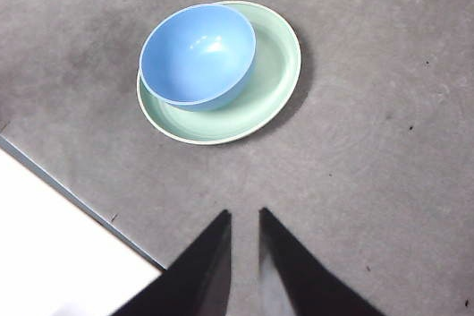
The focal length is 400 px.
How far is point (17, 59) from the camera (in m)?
0.58
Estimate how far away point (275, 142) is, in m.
0.44
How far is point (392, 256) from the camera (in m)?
0.36
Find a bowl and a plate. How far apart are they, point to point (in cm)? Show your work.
Bowl: at (197, 55), depth ≈ 49.5 cm
Plate: at (266, 93), depth ≈ 45.7 cm
Difference in the image plane ≈ 9.7 cm
Depth difference = 49.5 − 45.7 = 3.8 cm
Straight-line distance = √(difference in the image plane² + depth difference²) = √(9.7² + 3.8²) = 10.4 cm
